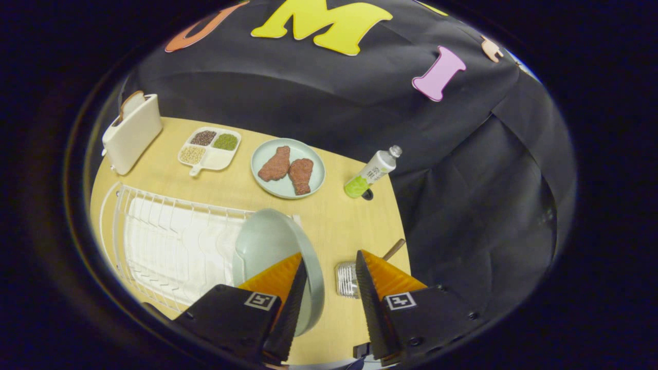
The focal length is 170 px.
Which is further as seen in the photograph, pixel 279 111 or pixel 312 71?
pixel 279 111

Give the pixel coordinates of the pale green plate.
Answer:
(272,246)

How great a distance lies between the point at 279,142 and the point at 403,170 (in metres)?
0.67

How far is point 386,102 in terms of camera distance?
0.49 meters

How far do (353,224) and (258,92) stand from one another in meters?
0.57

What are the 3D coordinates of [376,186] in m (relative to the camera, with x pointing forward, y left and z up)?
(0.629, -0.164, 0.013)

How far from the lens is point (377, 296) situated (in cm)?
7.6

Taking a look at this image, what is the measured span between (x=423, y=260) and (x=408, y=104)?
891 millimetres

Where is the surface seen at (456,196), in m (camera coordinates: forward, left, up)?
(0.668, -0.620, -0.040)

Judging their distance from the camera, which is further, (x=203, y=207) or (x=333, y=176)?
(x=333, y=176)

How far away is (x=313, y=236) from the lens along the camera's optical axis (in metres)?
0.39

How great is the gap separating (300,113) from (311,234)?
1.489 ft

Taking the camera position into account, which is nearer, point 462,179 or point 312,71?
point 312,71

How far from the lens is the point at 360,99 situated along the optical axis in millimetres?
483

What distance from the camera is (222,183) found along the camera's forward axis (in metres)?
0.34

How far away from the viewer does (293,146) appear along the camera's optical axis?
0.51 m

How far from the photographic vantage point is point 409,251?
84.5cm

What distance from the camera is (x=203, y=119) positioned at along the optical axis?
1.398 ft

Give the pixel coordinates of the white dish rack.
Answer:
(164, 241)
